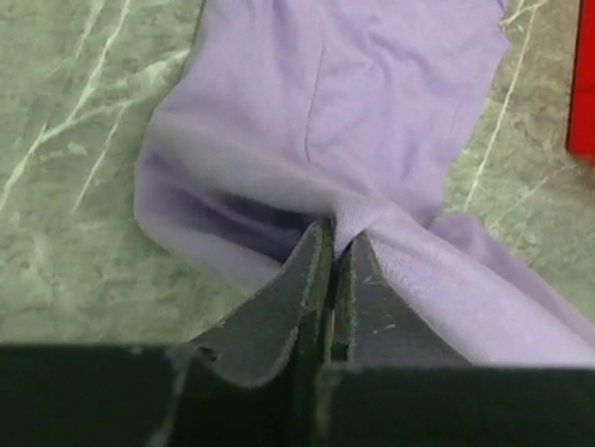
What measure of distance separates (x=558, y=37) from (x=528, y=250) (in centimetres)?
20.1

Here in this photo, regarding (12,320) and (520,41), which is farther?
(520,41)

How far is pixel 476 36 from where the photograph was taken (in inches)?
18.00

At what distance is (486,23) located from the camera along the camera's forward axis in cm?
46.2

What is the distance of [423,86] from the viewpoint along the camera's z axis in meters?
0.436

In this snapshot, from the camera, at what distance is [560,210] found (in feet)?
1.836

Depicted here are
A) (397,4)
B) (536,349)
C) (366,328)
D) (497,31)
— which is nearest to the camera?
(366,328)

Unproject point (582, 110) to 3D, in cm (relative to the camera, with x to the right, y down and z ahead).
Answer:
(26.2, -10.3, 54.9)

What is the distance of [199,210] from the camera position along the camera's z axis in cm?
31.1

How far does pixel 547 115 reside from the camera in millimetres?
543

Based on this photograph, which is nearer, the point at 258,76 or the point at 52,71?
the point at 52,71

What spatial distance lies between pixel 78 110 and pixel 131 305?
101 millimetres

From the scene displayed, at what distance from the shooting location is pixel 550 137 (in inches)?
21.56

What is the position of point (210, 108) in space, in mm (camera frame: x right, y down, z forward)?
(-46, -61, 338)

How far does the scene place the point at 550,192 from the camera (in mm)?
550

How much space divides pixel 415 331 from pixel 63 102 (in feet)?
0.884

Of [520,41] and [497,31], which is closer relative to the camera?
[497,31]

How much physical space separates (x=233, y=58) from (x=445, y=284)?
0.735 ft

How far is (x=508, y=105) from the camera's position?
51.0 cm

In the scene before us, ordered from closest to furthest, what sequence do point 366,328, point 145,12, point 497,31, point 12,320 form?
point 366,328, point 12,320, point 145,12, point 497,31

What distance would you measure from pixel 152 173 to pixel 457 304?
0.201 metres

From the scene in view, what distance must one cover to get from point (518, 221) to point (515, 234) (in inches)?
0.45

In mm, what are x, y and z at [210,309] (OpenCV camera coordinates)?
(-47, 47, 363)
